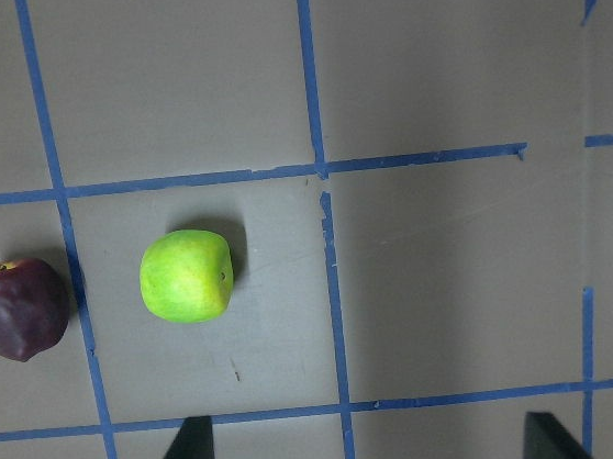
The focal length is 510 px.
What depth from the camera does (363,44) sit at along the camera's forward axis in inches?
17.27

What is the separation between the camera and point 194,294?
409mm

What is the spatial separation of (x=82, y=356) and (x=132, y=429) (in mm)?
89

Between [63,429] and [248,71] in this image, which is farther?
[63,429]

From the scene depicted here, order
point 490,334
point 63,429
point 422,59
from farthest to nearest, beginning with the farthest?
point 63,429
point 490,334
point 422,59

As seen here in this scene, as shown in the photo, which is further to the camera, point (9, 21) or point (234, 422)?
point (234, 422)

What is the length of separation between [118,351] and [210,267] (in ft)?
0.531

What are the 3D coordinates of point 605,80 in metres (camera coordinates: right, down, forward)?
(0.260, -0.129, 0.435)

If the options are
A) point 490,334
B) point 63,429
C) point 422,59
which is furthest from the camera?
point 63,429

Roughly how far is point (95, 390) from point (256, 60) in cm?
35.2

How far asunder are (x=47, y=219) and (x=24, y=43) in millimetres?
153

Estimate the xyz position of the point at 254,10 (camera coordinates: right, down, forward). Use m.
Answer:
(-0.044, -0.185, 0.437)

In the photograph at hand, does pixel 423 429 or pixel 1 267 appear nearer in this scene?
pixel 1 267

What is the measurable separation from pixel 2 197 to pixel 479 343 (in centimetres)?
46.4

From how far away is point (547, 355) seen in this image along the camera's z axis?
48.1 centimetres

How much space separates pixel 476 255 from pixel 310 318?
0.167 meters

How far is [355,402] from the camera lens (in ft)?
1.634

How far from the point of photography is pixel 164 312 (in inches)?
16.51

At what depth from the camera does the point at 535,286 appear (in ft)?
1.541

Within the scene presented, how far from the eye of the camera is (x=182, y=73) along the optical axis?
0.449m

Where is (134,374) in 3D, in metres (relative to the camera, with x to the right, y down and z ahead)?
(-0.168, 0.143, 0.502)

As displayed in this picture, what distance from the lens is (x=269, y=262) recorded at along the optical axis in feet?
1.565

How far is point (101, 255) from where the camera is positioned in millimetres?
483
